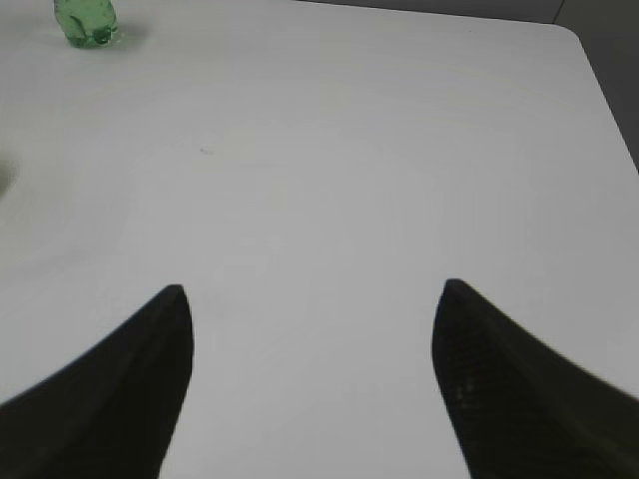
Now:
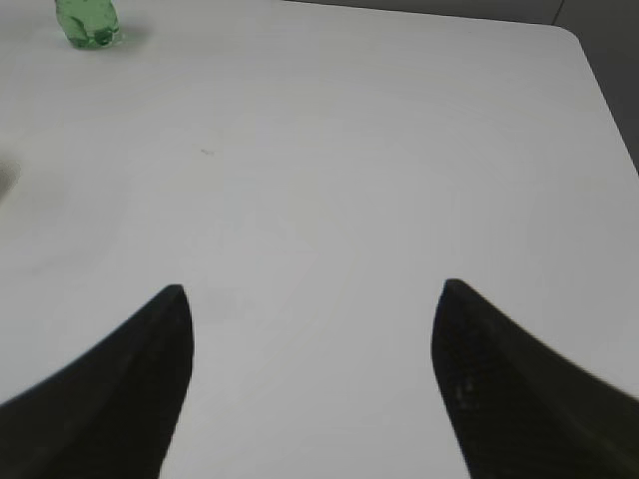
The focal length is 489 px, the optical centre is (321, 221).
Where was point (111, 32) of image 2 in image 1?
[110, 31]
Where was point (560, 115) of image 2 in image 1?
[560, 114]
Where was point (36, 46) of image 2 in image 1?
[35, 45]
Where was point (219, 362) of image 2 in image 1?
[217, 363]
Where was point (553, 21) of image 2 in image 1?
[554, 20]
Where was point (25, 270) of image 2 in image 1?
[23, 271]
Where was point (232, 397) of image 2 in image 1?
[230, 398]
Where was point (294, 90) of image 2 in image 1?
[293, 89]
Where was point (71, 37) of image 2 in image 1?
[70, 36]
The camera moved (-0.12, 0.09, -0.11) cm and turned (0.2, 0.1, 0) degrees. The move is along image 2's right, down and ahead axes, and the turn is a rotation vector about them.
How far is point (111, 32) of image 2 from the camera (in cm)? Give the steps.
In image 1: (110, 31)
Lens distortion: small
Without the rotation = (110, 31) rotated by (-0.2, -0.1, 0) degrees = (109, 33)
Shift in x = 109 - 111 = -2 px, too small to triangulate
Depth ≈ 52.7 cm
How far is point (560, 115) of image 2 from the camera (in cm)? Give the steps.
In image 1: (560, 114)
Lens distortion: small
Without the rotation = (560, 114) rotated by (-0.2, -0.1, 0) degrees = (559, 116)
Shift in x = 559 - 560 = -1 px, too small to triangulate
Depth ≈ 50.0 cm
